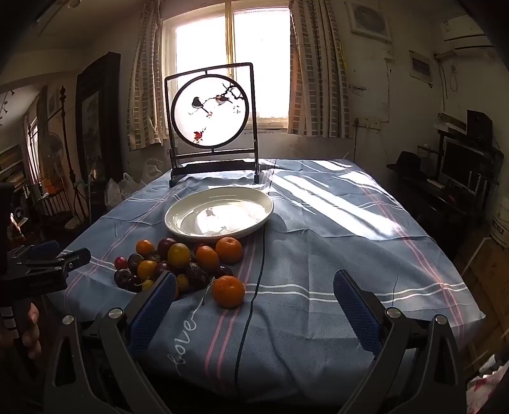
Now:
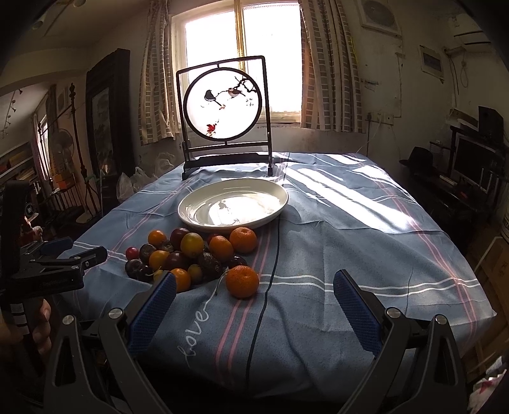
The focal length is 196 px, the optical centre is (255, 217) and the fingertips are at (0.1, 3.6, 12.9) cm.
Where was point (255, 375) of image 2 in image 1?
[244, 382]
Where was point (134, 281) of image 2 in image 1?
[124, 290]
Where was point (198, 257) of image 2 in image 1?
[185, 267]
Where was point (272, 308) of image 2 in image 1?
[258, 317]
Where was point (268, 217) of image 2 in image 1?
[254, 226]
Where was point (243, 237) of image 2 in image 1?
[228, 247]
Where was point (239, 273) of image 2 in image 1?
[225, 283]
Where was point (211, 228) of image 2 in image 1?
[197, 238]
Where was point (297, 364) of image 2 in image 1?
[283, 371]
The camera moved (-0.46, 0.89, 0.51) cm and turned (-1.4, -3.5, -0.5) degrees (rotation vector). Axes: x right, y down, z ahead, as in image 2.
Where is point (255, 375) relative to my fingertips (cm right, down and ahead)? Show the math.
In image 1: (244, 382)
Lens distortion: too large to triangulate
Estimated depth: about 15.1 cm
Right of the camera: about 0.0 cm
Down from the camera: about 16.1 cm
From the fingertips = (right, down, depth) - fingertips = (0.0, 16.1, 15.1) - (0.1, 3.6, 12.9) = (-0.1, 12.5, 2.2) cm
Would closing now pinch that exact spot? no
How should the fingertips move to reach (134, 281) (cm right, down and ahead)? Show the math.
In image 1: (124, 290)
Lens distortion: too large to triangulate
Estimated depth: about 24.9 cm
Right of the camera: about -18.7 cm
Down from the camera: about 9.9 cm
From the fingertips = (right, down, depth) - fingertips = (-18.7, 9.9, 24.9) - (0.1, 3.6, 12.9) = (-18.8, 6.3, 12.0) cm
Would closing now pinch that exact spot? no
